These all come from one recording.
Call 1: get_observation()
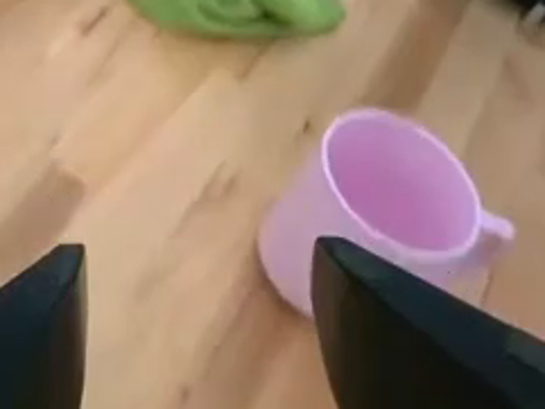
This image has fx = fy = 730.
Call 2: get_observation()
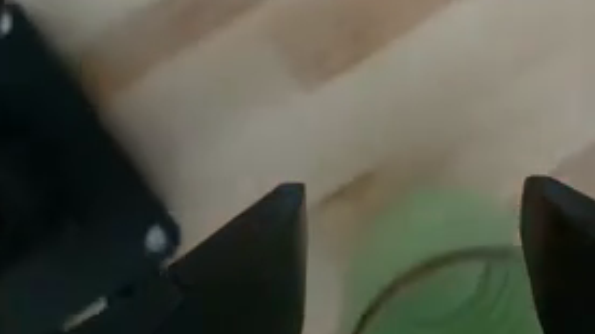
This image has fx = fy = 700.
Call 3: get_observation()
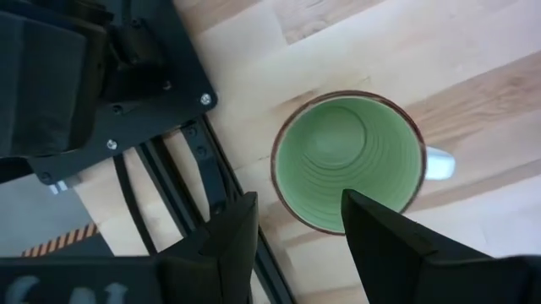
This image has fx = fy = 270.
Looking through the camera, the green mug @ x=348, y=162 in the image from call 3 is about 0.26 meters away.
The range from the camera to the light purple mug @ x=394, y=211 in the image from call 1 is 0.41 meters.
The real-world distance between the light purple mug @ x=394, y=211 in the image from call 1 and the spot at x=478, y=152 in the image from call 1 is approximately 0.18 meters.
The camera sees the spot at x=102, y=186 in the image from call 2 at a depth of 0.30 meters.
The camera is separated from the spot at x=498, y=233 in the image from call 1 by 0.40 meters.
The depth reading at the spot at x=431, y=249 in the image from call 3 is 0.06 meters.
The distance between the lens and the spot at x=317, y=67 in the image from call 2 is 0.31 meters.
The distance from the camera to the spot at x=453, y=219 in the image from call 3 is 0.28 meters.
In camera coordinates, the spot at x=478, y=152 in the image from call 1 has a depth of 0.57 meters.
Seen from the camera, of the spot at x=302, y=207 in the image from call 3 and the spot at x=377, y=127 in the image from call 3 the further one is the spot at x=377, y=127 in the image from call 3.
